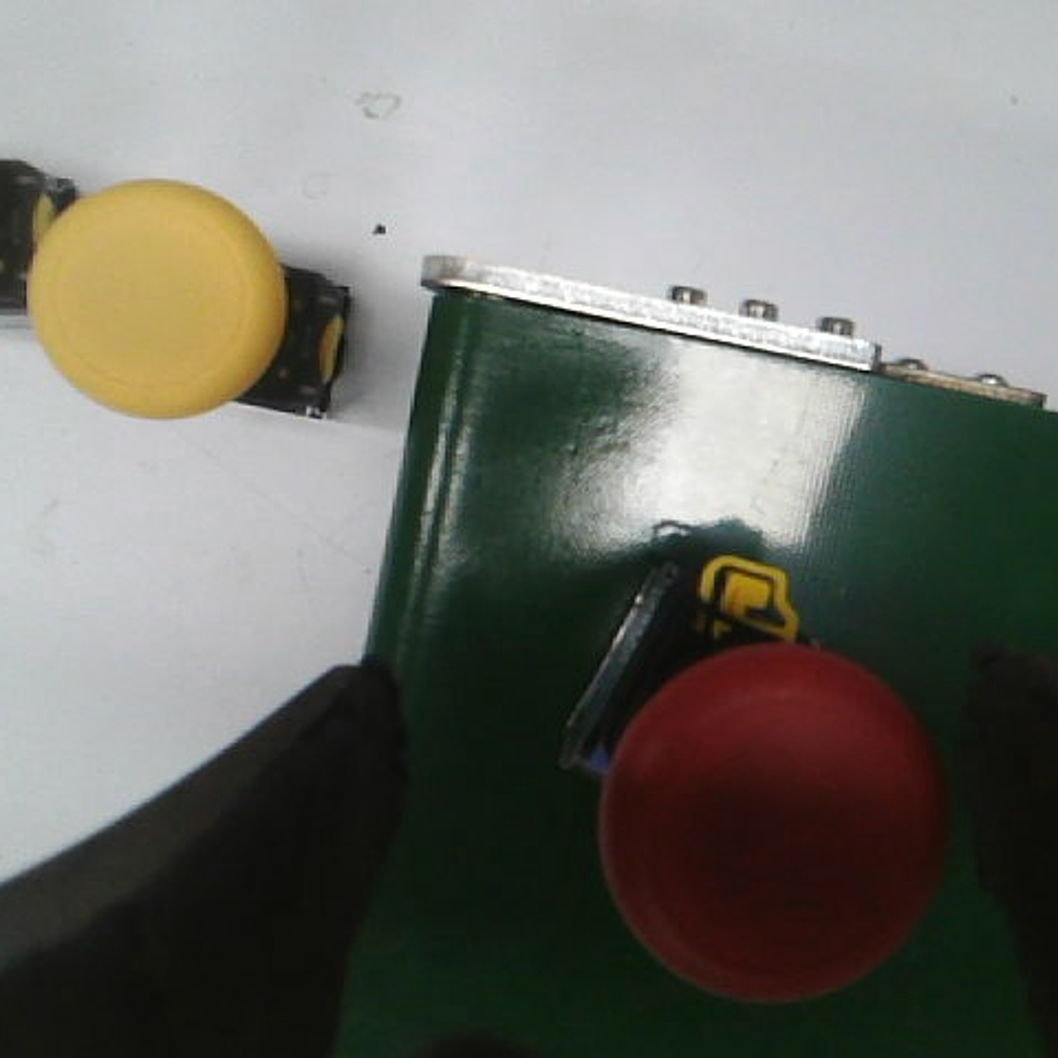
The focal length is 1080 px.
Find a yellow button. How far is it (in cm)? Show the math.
Position in the image: (157, 292)
Edges: (157, 181), (157, 415)
Span in the image = 415 − 181 = 234 px
Real span ≈ 3.7 cm
Distance = focal length × real span / span in the image = 1080 × 3.7 / 234 = 17.1 cm
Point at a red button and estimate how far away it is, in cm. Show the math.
Position in the image: (774, 816)
Edges: (773, 644), (773, 999)
Span in the image = 999 − 644 = 355 px
Real span ≈ 3.5 cm
Distance = focal length × real span / span in the image = 1080 × 3.5 / 355 = 10.6 cm
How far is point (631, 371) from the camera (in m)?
0.189
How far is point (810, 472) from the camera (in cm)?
19.4
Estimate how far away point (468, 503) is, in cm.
18.6
